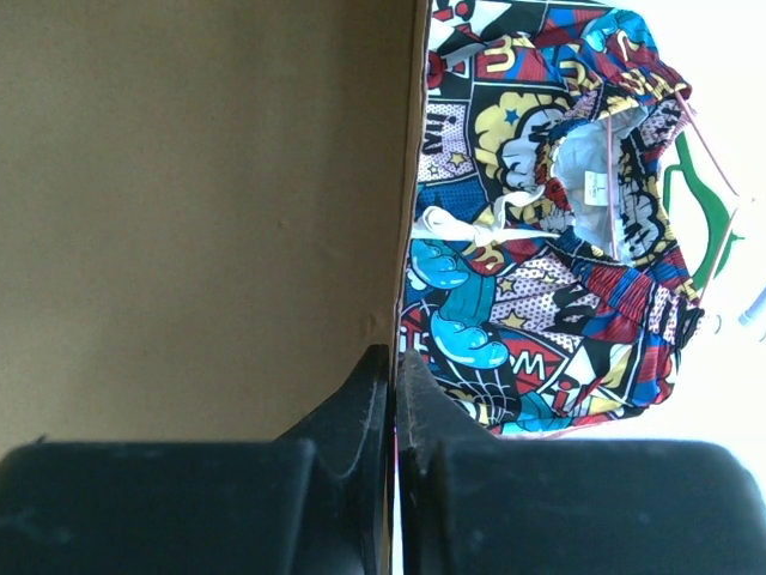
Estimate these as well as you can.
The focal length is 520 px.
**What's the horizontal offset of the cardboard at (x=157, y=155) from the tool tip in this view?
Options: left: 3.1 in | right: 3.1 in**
left: 3.1 in

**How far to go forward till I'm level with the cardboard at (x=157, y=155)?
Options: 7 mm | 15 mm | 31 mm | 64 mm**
64 mm

